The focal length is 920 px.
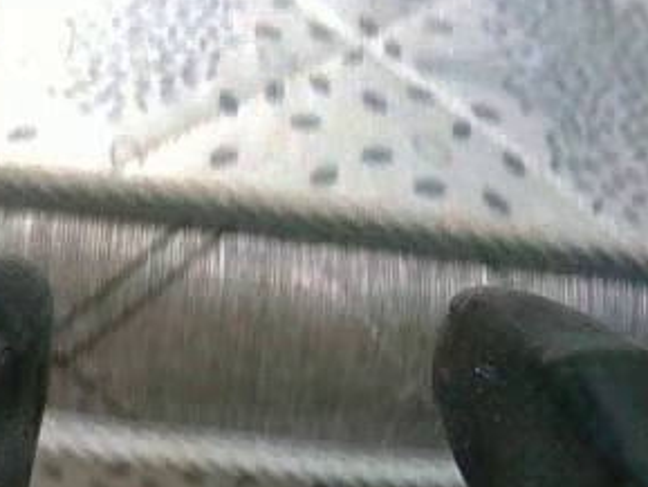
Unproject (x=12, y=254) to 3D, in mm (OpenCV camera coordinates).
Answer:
(-79, 3, 224)

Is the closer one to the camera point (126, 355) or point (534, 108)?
point (126, 355)

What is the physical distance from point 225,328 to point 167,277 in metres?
0.02

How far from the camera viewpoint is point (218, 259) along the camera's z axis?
235 millimetres

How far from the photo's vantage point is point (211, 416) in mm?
250

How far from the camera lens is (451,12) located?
1.025 ft

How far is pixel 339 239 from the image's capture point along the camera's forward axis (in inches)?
9.52

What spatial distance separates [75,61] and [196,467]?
12.3 cm

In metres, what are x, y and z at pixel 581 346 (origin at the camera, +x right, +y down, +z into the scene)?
(0.022, 0.009, 0.084)

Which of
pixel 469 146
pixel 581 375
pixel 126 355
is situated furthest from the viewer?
pixel 469 146

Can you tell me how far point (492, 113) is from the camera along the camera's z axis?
282 millimetres

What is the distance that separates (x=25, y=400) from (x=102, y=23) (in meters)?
0.21

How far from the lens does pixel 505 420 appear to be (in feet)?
0.30

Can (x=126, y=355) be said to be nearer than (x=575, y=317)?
No

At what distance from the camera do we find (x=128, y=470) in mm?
262

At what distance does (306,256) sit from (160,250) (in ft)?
0.12

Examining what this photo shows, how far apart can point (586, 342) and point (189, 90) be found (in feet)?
0.64

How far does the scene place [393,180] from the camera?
255 mm

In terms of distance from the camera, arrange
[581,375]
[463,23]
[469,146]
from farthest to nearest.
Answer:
[463,23] > [469,146] > [581,375]

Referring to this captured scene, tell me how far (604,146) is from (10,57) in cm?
17.7

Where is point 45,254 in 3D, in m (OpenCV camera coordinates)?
(-0.071, 0.003, 0.226)

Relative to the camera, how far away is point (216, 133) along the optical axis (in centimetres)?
25.3

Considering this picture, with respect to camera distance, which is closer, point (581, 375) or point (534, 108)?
point (581, 375)
